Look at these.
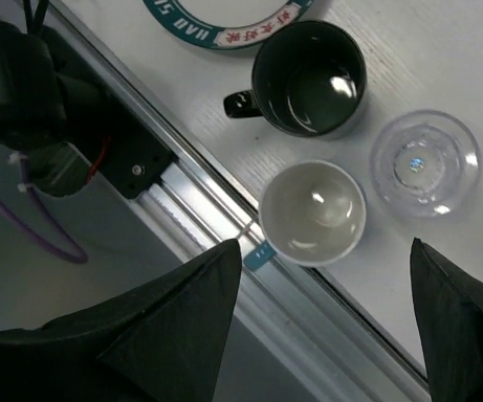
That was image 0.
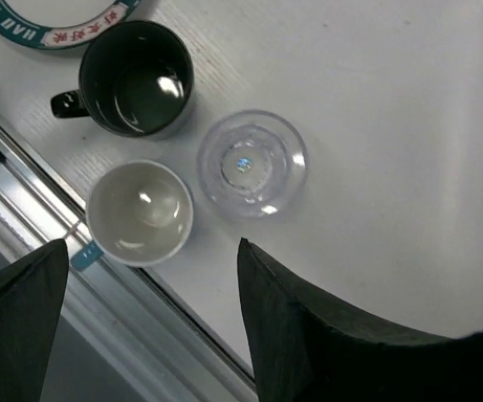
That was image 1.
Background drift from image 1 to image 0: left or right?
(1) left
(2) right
2
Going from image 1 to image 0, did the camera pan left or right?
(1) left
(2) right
1
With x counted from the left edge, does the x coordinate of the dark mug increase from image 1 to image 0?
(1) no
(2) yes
2
